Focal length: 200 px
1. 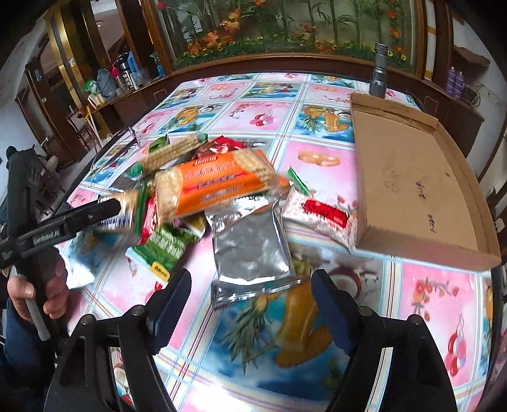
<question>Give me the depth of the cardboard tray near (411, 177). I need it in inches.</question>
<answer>7.3 inches</answer>
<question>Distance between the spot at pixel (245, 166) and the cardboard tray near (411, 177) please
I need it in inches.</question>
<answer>8.6 inches</answer>
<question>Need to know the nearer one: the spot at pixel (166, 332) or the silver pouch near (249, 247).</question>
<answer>the spot at pixel (166, 332)</answer>
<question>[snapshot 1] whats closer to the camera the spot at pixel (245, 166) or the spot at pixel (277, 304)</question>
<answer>the spot at pixel (277, 304)</answer>
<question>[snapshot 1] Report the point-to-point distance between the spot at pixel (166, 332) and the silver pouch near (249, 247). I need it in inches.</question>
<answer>3.5 inches</answer>
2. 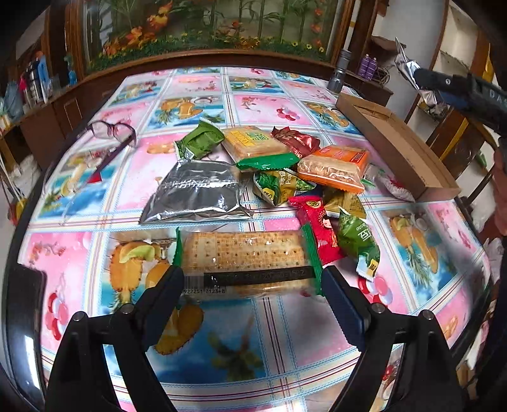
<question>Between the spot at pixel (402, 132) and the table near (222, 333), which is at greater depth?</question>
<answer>the spot at pixel (402, 132)</answer>
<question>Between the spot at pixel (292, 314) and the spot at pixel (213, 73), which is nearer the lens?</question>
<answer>the spot at pixel (292, 314)</answer>
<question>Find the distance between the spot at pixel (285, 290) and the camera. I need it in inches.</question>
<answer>4.8 inches</answer>
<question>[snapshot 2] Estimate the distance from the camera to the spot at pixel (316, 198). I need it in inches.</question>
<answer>6.8 inches</answer>
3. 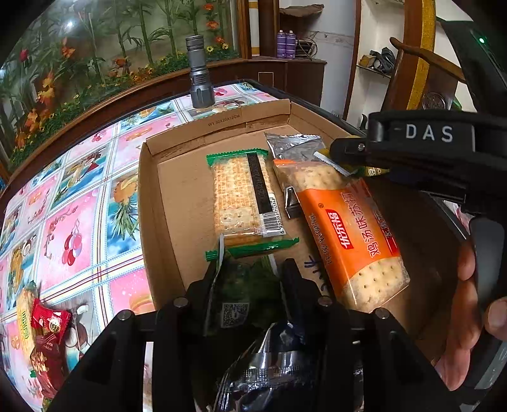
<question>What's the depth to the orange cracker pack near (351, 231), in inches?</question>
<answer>4.3 inches</answer>
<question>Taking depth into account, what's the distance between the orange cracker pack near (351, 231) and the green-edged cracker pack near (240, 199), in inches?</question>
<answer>3.2 inches</answer>
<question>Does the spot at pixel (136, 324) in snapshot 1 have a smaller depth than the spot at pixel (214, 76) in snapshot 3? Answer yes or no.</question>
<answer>yes</answer>
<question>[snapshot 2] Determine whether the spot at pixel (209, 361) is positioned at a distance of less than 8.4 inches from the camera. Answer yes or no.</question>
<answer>yes</answer>
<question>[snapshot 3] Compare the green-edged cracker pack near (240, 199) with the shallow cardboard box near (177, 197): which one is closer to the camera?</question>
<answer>the green-edged cracker pack</answer>
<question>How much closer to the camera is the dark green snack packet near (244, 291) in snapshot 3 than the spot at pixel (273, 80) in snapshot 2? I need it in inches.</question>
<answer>13.4 inches</answer>
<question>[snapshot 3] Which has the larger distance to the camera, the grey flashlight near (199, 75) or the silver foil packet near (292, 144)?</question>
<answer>the grey flashlight</answer>
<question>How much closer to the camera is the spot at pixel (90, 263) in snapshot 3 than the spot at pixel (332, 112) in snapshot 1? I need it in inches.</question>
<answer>6.5 inches</answer>
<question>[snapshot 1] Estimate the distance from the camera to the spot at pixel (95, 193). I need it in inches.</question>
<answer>11.3 inches</answer>
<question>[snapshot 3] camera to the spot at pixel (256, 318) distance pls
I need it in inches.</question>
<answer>3.8 inches</answer>
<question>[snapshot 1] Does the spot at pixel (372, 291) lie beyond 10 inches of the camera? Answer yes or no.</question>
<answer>no</answer>
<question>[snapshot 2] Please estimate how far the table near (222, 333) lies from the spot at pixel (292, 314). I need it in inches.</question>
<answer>2.1 inches</answer>
